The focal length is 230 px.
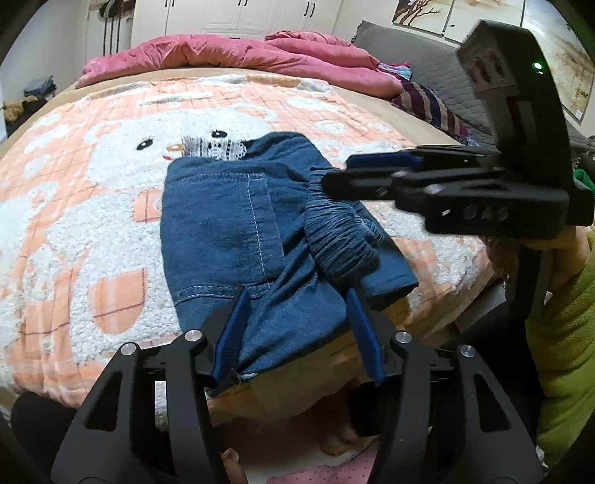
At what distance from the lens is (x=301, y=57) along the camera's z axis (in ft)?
2.641

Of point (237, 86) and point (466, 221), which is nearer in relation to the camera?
point (466, 221)

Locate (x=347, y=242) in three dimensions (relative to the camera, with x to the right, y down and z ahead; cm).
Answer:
(3.1, 0.3, 13.7)

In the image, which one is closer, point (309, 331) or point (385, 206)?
point (309, 331)

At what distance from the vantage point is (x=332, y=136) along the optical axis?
1.259 ft

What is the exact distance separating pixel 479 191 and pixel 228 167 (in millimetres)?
170

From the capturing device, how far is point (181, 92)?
419 millimetres

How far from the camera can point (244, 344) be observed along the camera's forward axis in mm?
98

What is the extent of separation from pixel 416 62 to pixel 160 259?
188.0 centimetres

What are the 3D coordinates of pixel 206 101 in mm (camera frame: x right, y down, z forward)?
(-189, -286, 393)

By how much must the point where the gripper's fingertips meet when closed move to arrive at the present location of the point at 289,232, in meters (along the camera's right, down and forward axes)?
(-0.005, -0.038, 0.017)

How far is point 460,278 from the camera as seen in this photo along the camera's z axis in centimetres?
23.3

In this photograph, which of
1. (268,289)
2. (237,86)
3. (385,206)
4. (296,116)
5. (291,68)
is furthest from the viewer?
(291,68)

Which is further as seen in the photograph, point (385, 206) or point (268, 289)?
point (385, 206)

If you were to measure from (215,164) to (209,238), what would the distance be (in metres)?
0.077

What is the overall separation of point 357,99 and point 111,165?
2.682ft

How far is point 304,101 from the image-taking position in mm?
500

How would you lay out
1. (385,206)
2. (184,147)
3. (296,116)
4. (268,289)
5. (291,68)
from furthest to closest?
(291,68) > (296,116) > (385,206) > (184,147) > (268,289)

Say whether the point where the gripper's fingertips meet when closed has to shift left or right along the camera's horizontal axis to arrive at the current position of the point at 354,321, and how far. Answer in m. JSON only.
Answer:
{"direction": "right", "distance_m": 0.028}

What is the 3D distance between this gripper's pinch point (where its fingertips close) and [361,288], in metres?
0.057

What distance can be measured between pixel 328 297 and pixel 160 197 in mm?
181

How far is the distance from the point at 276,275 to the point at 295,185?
0.261 feet

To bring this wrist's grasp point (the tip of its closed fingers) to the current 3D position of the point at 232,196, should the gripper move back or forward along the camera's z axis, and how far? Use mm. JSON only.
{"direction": "forward", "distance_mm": 25}

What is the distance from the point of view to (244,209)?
0.149m

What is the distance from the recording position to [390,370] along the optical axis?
6.2 centimetres

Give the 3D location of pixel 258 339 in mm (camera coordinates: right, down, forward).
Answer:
(-18, 48, 100)

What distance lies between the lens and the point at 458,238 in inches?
10.58
